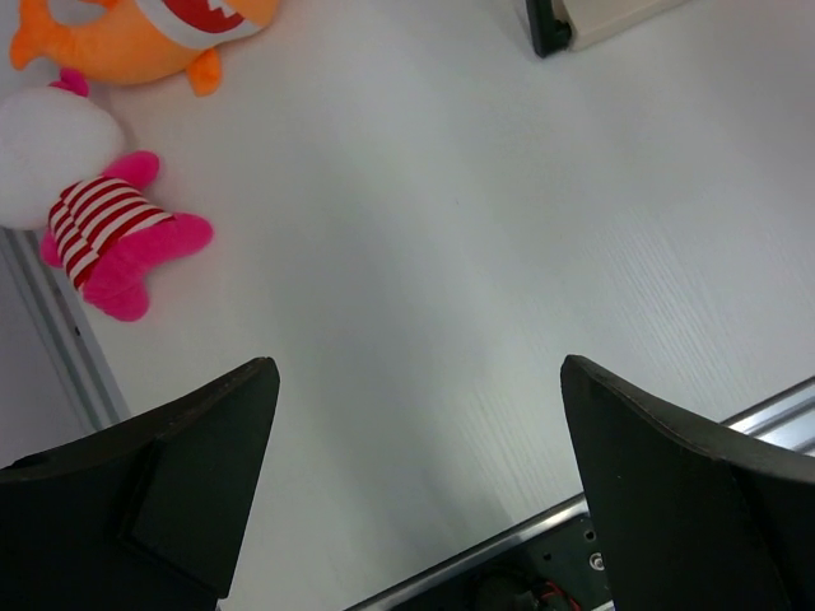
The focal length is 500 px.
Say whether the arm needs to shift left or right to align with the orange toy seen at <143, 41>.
left
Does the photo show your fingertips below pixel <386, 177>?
yes
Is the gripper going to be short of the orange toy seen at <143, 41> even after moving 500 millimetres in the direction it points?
no
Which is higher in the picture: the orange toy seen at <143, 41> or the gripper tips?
the orange toy seen at <143, 41>
